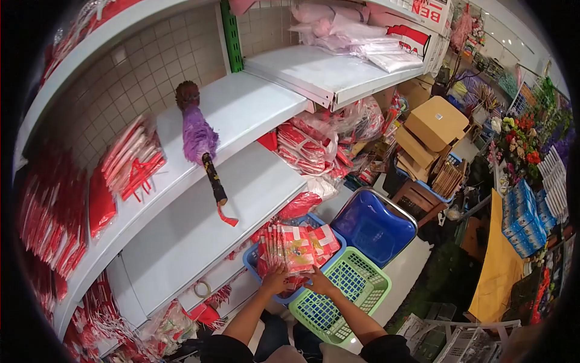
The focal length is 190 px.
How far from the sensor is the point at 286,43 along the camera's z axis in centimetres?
63.4

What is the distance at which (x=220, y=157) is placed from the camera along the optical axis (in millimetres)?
349

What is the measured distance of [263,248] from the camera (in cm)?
76.1

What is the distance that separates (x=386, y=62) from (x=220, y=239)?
2.824 ft

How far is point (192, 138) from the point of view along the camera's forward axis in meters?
0.286

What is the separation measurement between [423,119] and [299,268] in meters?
0.894

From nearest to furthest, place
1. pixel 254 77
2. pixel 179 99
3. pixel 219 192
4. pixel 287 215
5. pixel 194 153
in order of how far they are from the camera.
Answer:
pixel 219 192, pixel 194 153, pixel 179 99, pixel 254 77, pixel 287 215

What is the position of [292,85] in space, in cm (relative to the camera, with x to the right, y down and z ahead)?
(-1.4, -26.2, 45.3)

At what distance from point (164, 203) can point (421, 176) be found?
3.530 ft

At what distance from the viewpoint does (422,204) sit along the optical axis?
3.133 ft

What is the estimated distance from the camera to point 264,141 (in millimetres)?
814

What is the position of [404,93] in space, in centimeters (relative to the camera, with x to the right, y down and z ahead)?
(83.0, -69.0, 114.1)

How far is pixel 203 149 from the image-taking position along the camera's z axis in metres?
0.296

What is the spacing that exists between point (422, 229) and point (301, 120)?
1.632m

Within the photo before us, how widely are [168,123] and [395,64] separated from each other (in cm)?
78.2

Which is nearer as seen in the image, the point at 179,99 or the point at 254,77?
the point at 179,99

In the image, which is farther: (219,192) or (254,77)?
(254,77)

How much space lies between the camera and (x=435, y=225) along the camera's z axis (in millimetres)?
1439

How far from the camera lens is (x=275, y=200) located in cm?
65.2

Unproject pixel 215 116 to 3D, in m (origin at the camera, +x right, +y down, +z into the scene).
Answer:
(-0.198, -0.160, 0.401)

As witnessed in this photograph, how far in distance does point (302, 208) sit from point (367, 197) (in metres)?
0.279

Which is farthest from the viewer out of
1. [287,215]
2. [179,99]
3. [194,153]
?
[287,215]
